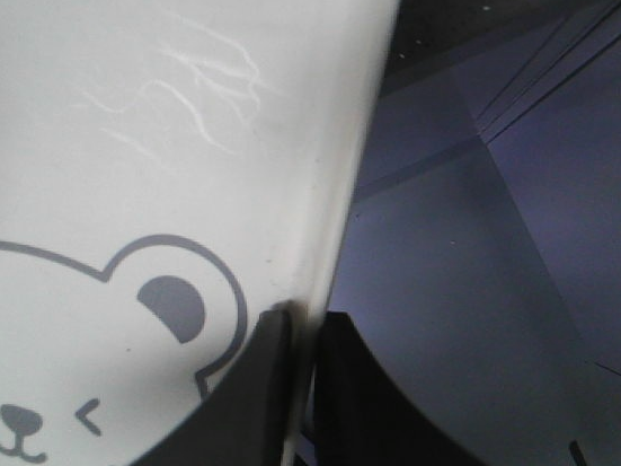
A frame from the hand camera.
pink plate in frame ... 0
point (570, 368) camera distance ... 40.4 inches
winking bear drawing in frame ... 1
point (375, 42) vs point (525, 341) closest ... point (375, 42)
